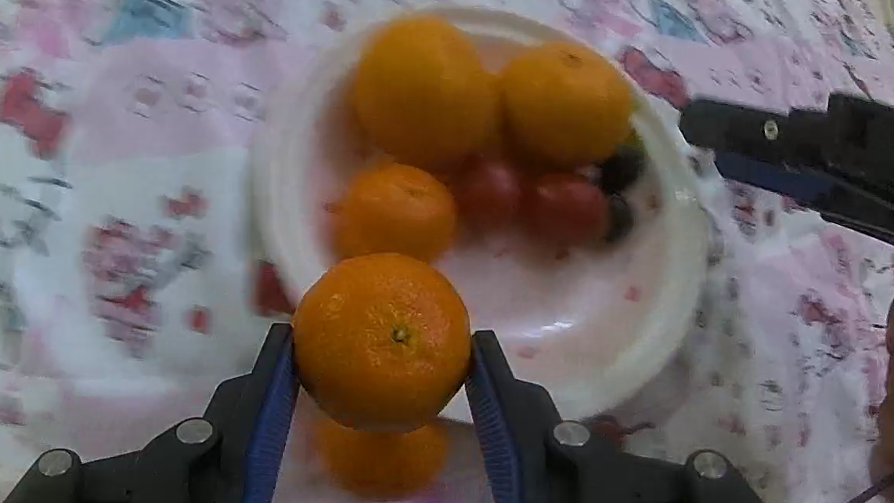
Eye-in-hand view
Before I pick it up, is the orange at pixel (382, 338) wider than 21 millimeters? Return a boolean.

True

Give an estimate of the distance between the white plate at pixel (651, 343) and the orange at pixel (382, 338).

Roughly 133 millimeters in a straight line.

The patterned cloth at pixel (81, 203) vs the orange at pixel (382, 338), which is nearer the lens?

The nearer one is the orange.

